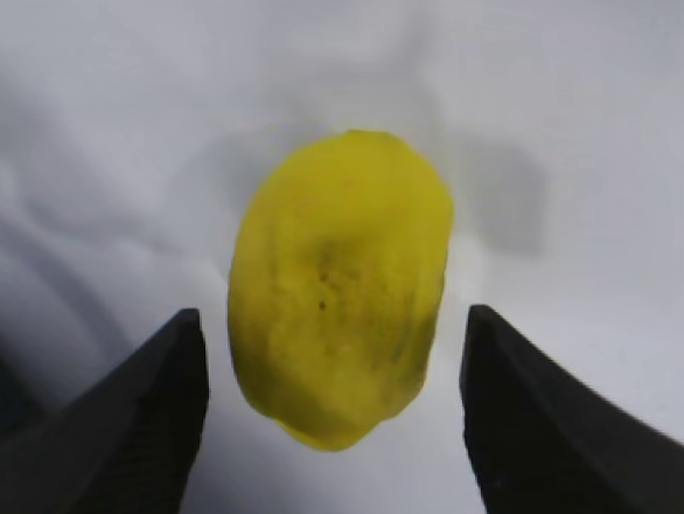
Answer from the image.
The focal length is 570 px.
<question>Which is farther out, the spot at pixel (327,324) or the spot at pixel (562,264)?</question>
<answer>The spot at pixel (562,264)</answer>
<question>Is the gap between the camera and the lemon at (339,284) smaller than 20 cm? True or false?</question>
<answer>True</answer>
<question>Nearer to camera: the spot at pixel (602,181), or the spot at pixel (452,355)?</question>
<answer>The spot at pixel (602,181)</answer>
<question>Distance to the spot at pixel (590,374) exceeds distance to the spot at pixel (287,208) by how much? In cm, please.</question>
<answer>3.5 cm</answer>
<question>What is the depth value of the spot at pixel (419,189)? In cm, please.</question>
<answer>10.4 cm</answer>
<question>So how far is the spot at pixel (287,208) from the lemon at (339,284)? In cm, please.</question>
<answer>1.6 cm</answer>
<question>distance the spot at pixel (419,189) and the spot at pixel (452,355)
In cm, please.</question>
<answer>5.7 cm</answer>
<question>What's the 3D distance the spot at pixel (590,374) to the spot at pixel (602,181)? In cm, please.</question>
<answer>4.6 cm</answer>
